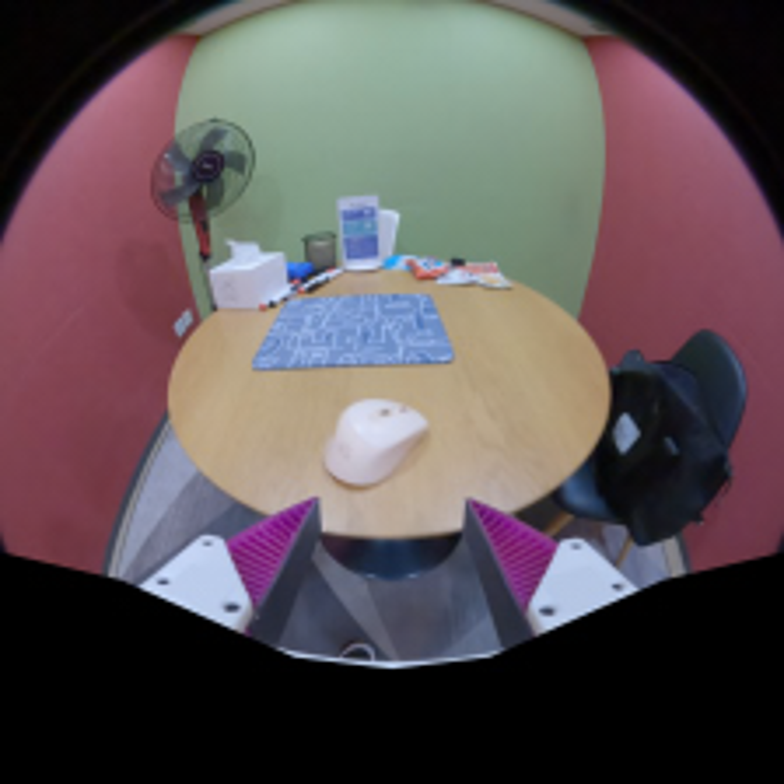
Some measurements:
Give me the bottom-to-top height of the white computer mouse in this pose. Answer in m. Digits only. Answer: 0.042
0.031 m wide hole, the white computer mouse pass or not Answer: no
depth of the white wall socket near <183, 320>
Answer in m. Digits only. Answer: 1.430
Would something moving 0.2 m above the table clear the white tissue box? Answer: yes
